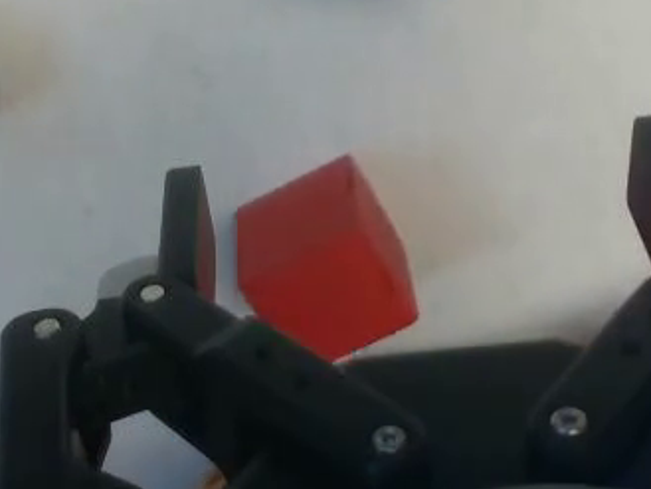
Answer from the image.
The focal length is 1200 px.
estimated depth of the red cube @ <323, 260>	16.3 inches
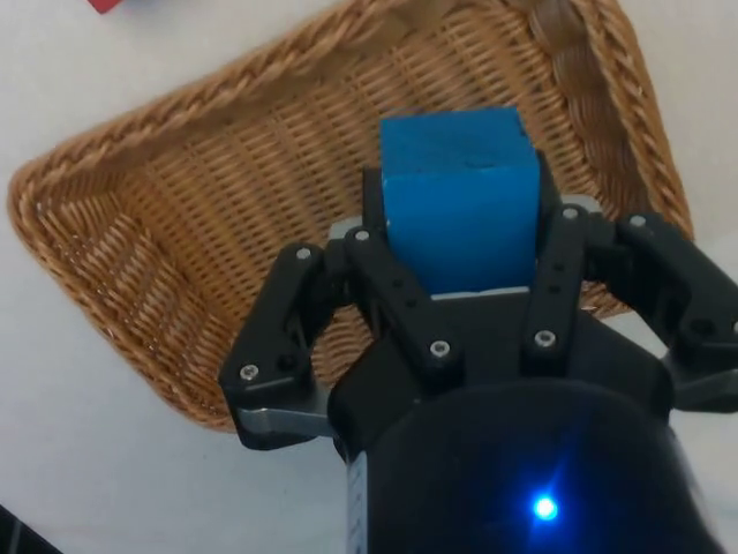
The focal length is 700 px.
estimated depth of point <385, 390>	5.4 inches
